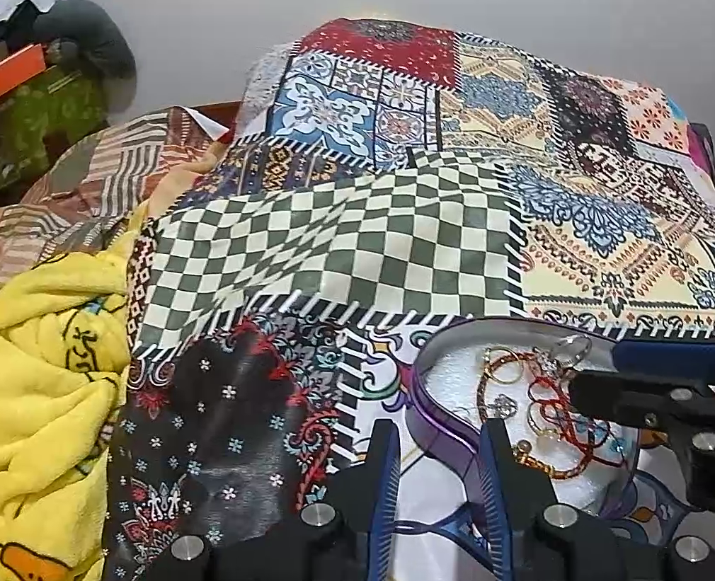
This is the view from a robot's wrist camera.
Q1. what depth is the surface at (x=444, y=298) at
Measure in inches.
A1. 8.9

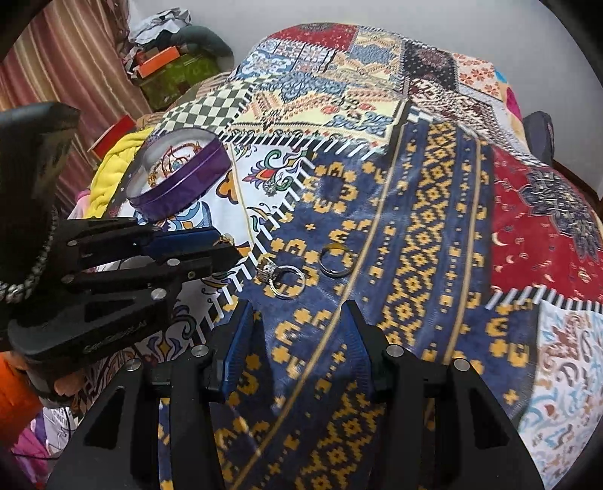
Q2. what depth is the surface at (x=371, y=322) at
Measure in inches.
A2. 4.6

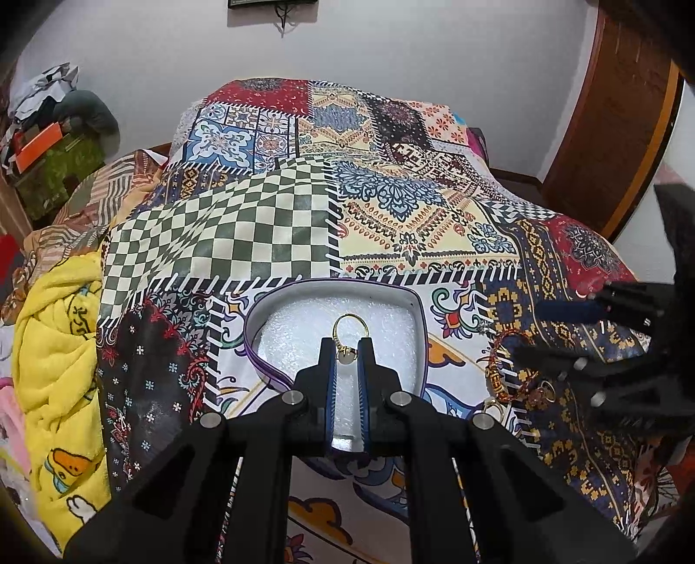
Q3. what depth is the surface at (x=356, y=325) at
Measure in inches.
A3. 5.8

